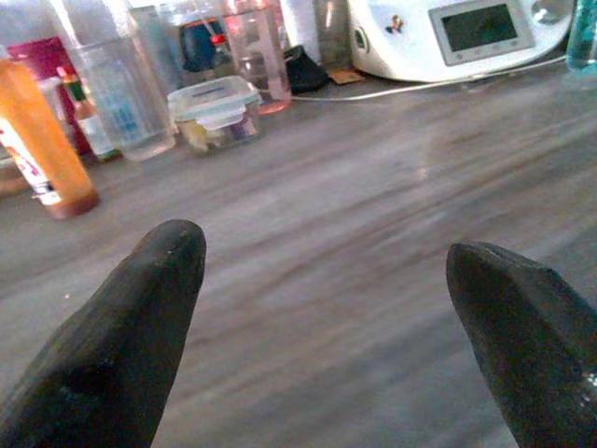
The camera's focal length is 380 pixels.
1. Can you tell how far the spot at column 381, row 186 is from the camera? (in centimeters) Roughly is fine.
32 centimeters
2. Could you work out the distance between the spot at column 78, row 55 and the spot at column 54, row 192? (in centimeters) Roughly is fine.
18 centimeters
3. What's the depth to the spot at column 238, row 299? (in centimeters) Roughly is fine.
24 centimeters
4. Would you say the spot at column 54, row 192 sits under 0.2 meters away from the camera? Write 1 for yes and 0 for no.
0
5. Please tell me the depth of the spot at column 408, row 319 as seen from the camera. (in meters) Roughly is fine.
0.20 meters
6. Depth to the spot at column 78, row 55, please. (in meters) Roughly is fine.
0.44 meters
